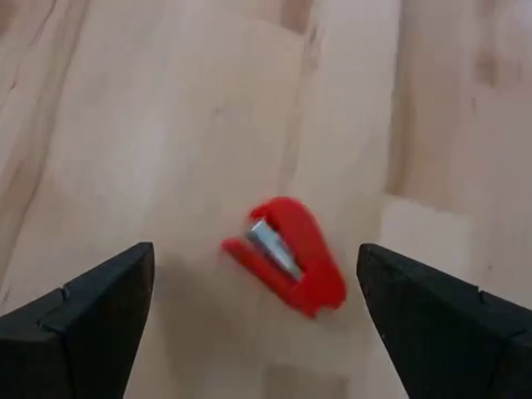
Question: Along the tool's pointing axis, how far past the tip is the small red stapler near (x=287, y=256) in cm? Return JSON.
Answer: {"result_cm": 0.7}

Question: Relative to my gripper, is the small red stapler near (x=287, y=256) on the left or the right? Return JSON.
Answer: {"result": "right"}

